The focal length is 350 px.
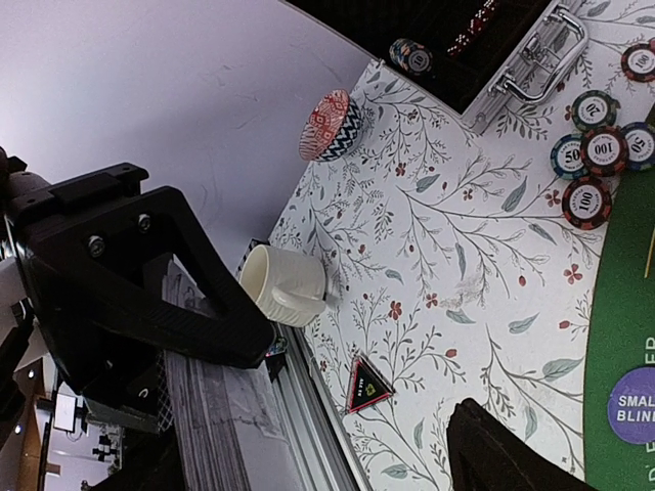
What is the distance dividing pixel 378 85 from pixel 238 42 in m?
0.248

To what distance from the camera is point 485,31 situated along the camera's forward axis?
12.24 inches

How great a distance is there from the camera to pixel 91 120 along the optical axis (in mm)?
487

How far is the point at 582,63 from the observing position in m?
0.221

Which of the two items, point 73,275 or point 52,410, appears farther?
point 52,410

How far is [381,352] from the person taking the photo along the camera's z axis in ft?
1.107

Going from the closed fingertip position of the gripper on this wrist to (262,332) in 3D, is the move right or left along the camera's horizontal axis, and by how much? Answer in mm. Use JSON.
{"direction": "left", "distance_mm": 21}

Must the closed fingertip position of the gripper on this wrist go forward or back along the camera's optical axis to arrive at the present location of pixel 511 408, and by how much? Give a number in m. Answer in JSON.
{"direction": "forward", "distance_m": 0.117}

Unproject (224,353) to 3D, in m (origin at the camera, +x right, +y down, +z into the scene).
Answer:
(-0.028, 0.030, 0.088)

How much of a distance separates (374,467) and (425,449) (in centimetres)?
6.8

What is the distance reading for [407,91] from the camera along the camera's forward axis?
16.72 inches

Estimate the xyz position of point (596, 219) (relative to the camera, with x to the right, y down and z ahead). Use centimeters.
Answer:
(18.5, -1.7, 19.2)

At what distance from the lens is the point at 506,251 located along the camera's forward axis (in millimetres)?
256

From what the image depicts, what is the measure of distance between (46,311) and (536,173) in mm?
322

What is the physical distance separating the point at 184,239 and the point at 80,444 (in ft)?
13.186

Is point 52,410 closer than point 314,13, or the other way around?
point 314,13

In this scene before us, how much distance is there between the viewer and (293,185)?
2.272ft

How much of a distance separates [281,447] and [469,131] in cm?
33.1

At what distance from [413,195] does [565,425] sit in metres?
0.266

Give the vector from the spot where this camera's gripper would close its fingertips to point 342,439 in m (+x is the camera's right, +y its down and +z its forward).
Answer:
(0.013, 0.162, 0.248)

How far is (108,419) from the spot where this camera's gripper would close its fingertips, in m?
0.101

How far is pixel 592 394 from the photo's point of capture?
16.4cm

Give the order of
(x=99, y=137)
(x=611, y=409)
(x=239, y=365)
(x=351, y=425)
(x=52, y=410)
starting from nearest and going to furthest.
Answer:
(x=239, y=365) → (x=611, y=409) → (x=351, y=425) → (x=99, y=137) → (x=52, y=410)

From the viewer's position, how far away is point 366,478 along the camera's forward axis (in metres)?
0.293

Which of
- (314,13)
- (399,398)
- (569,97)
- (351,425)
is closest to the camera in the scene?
(569,97)

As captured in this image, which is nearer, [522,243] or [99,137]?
[522,243]

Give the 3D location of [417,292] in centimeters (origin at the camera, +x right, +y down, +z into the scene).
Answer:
(8.4, 4.6, 32.4)
